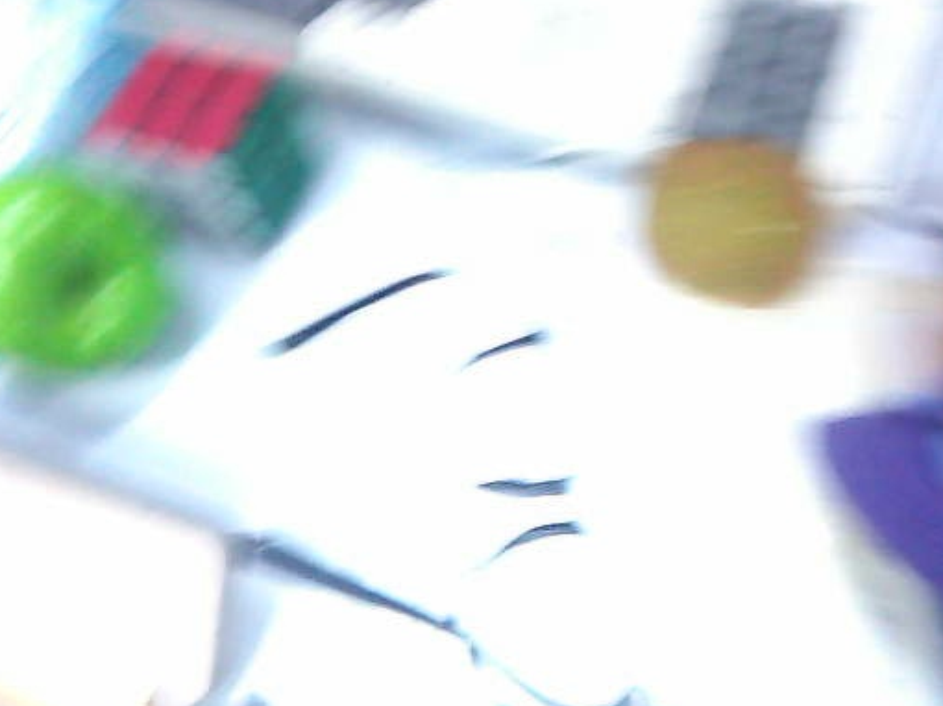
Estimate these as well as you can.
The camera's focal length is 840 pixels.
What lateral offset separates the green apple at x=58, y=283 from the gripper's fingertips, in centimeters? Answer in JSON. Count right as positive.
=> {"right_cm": -15.6}
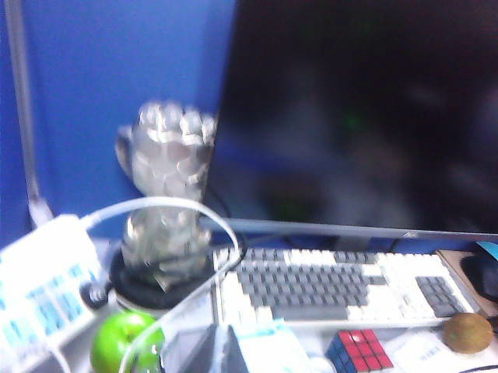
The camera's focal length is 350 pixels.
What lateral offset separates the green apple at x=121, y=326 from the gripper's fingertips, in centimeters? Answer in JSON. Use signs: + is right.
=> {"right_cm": -14.4}
